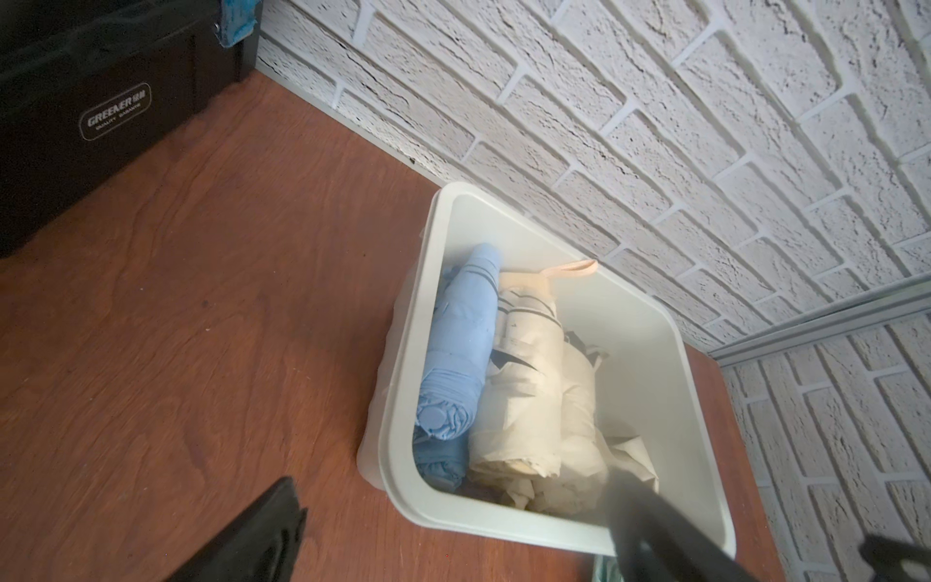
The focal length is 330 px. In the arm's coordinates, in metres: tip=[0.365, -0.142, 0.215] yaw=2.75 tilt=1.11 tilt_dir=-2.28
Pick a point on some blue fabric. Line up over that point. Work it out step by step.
Blue fabric: at (460, 340)
Spot straight below the gripper: (385, 494)
Error right in the image ~ 0.041 m
Error up in the image ~ 0.078 m
Image right, in the arm's axes = (cos(yaw), sin(yaw)) = (cos(2.75), sin(2.75)) = (-0.924, 0.382)
Image up, in the arm's axes = (-sin(yaw), cos(yaw)) = (-0.382, -0.924)
Move = error right * image right + error up * image up = 0.041 * (-0.924, 0.382) + 0.078 * (-0.382, -0.924) = (-0.068, -0.056) m
Target = tip + move = (0.365, -0.142) + (-0.068, -0.056) = (0.297, -0.198) m
Length of the move = sqrt((-0.068)**2 + (-0.056)**2) = 0.088 m
Lined up before moving (within 0.02 m)? 0.088 >= 0.02, so no
